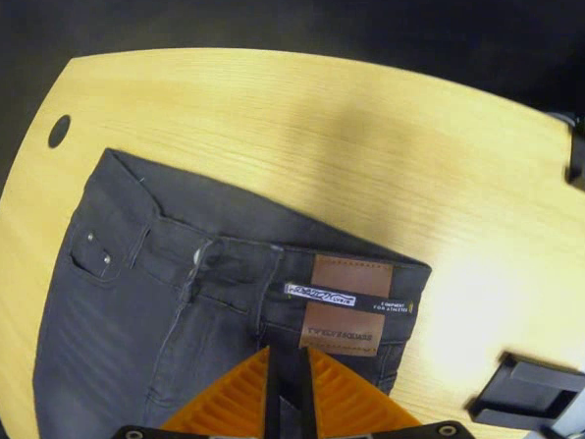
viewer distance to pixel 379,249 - 204 millimetres
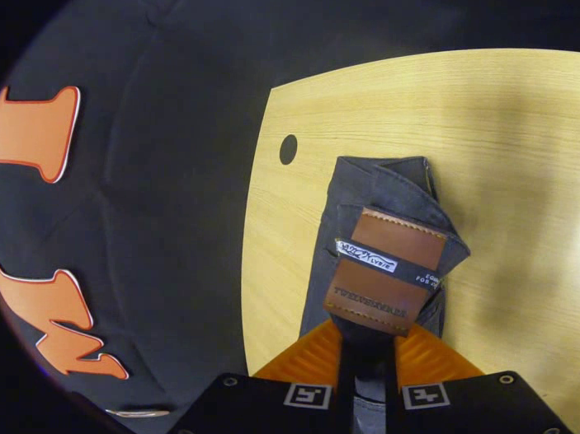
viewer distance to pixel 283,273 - 453 millimetres
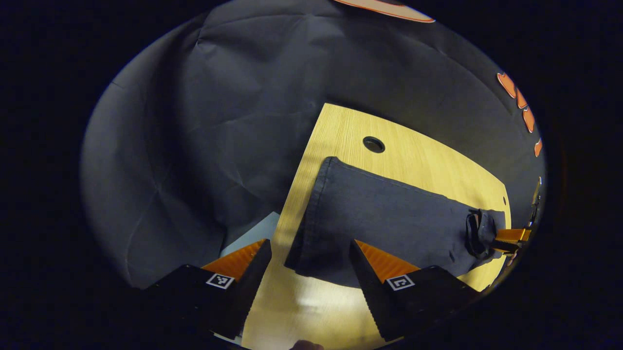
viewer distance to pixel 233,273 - 76 millimetres
